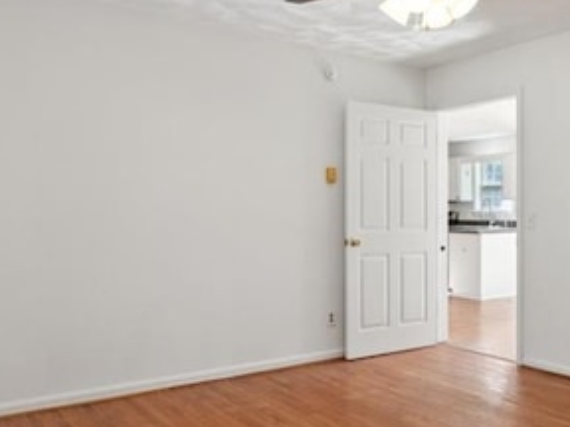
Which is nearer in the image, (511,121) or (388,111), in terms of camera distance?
(388,111)

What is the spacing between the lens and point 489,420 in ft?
10.8

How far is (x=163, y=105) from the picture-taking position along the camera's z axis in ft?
14.0

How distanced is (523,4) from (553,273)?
74.1 inches

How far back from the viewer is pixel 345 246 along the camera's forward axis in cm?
489

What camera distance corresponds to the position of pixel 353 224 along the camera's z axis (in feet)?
15.9

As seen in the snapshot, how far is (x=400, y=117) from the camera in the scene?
16.6 feet

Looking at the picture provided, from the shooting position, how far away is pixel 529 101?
435cm

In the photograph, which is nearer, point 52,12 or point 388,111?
point 52,12

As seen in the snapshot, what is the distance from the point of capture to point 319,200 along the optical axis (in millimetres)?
4857

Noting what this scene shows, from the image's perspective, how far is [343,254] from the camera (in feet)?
16.2

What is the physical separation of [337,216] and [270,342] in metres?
1.12

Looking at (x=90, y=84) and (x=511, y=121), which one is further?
(x=511, y=121)

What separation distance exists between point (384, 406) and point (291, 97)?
2393 mm

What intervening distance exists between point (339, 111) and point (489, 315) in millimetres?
3110

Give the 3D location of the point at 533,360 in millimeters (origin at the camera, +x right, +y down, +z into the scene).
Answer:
(1856, 1101, 4304)

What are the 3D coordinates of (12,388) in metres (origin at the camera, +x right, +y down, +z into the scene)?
(-1.53, 1.01, 3.84)

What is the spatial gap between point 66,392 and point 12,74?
190cm

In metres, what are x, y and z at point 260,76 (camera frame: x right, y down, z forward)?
(-0.15, -1.01, 4.62)

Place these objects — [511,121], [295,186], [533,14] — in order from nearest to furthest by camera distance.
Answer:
[533,14] < [295,186] < [511,121]

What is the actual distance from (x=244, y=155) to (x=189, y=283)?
0.99 meters

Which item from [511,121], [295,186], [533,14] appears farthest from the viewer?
[511,121]

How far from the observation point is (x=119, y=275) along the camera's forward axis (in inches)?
163
